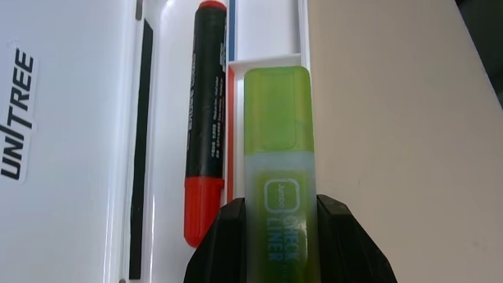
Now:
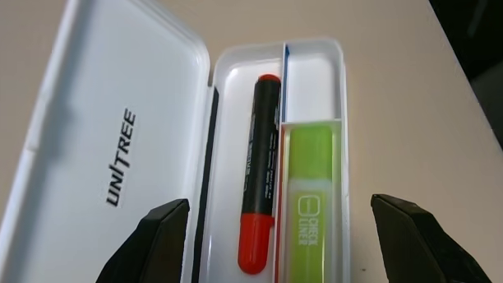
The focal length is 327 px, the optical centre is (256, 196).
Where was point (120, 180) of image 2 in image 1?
[19, 146]
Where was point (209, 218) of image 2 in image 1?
[149, 185]
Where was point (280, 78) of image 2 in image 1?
[226, 5]
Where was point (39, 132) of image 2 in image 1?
out of view
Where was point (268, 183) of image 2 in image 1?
[215, 139]
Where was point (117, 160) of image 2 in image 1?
[10, 119]
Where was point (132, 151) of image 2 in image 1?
[33, 107]
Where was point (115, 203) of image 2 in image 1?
[15, 176]
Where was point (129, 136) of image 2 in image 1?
[27, 87]
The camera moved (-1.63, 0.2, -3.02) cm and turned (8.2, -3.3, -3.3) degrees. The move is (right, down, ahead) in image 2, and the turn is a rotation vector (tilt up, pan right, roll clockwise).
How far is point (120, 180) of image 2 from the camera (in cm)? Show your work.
Same point in image 1: (19, 146)
Lens distortion: small
With the camera's turn undone = (19, 146) rotated by (-8.2, 3.3, 3.3) degrees = (51, 182)
Disparity in x = 51 - 120 = -69 px
Pixels from centre = 51 - 256 = -205 px
Depth = (focal length * move right - pixels from centre * move ahead) / disparity = (327 * (-1.63) - (-205) * (-3.02)) / (-69) = (-533.01 - 619.1) / (-69) = -1152.11 / (-69) = 16.7 cm
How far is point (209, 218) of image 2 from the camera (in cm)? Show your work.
Same point in image 1: (149, 185)
Lens distortion: small
With the camera's turn undone = (149, 185) rotated by (-8.2, 3.3, 3.3) degrees = (169, 226)
Disparity in x = 169 - 209 = -40 px
Pixels from centre = 169 - 256 = -87 px
Depth = (focal length * move right - pixels from centre * move ahead) / disparity = (327 * (-1.63) - (-87) * (-3.02)) / (-40) = (-533.01 - 262.74) / (-40) = -795.75 / (-40) = 19.9 cm
